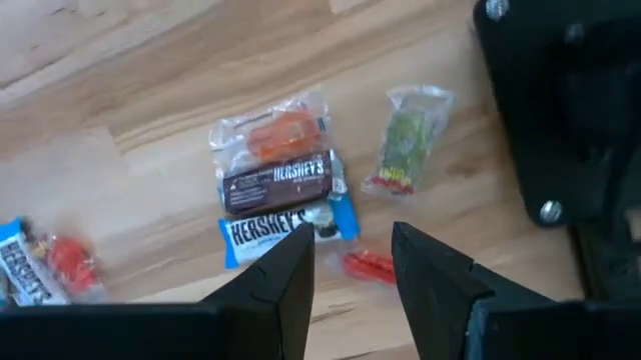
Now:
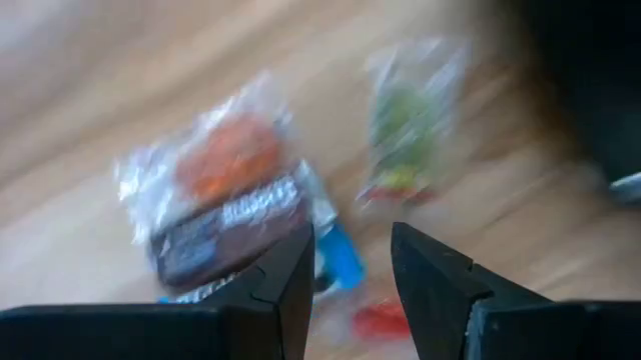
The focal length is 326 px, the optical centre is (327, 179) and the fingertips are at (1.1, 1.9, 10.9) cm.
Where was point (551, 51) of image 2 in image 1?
[507, 114]
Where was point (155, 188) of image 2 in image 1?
[233, 148]
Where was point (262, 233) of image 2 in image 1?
[297, 192]
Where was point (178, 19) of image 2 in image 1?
[267, 38]
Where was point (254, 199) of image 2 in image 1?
[295, 169]
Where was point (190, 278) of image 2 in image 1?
[244, 211]
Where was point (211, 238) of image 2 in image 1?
[264, 188]
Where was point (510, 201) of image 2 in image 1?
[469, 205]
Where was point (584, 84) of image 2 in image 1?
[525, 139]
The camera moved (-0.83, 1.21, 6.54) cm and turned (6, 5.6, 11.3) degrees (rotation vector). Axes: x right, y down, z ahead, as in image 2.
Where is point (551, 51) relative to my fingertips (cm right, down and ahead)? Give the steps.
Match in image 1: (507, 114)
Lens distortion: small
Without the rotation = (507, 114) rotated by (-6, -5.6, -11.3) degrees = (453, 122)
Shift in x = 453 - 551 = -98 px
Pixels from centre = 453 - 327 = 126 px
Depth = (focal length × move right - pixels from centre × move ahead) / shift = (326 × (-0.83) - 126 × 6.54) / (-98) = (-270.58 - 824.04) / (-98) = -1094.62 / (-98) = 11.2 cm
Right of the camera = (x - centre x) × depth / focal length = (551 - 327) × 11.2 / 326 = 7.7 cm
Down from the camera = (y - centre y) × depth / focal length = (51 - 179) × 11.2 / 326 = -4.4 cm
From the fingertips = (right, down, depth) - fingertips = (7.7, -4.4, 11.2) - (1.1, 1.9, 10.9) = (6.6, -6.3, 0.3) cm
Between the fingers? no
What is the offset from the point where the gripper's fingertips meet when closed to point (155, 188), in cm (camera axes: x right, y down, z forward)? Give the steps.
Match in image 1: (233, 148)
Lens distortion: small
Without the rotation = (233, 148) rotated by (-6, -5.6, -11.3) degrees = (197, 204)
Shift in x = 197 - 155 = 42 px
Pixels from centre = 197 - 327 = -130 px
Depth = (focal length × move right - pixels from centre × move ahead) / shift = (326 × (-0.83) - (-130) × 6.54) / 42 = (-270.58 - (-850.2)) / 42 = 579.62 / 42 = 13.8 cm
Right of the camera = (x - centre x) × depth / focal length = (155 - 327) × 13.8 / 326 = -7.3 cm
Down from the camera = (y - centre y) × depth / focal length = (188 - 179) × 13.8 / 326 = 0.4 cm
From the fingertips = (right, down, depth) - fingertips = (-7.3, 0.4, 13.8) - (1.1, 1.9, 10.9) = (-8.4, -1.5, 2.9) cm
Between the fingers? no
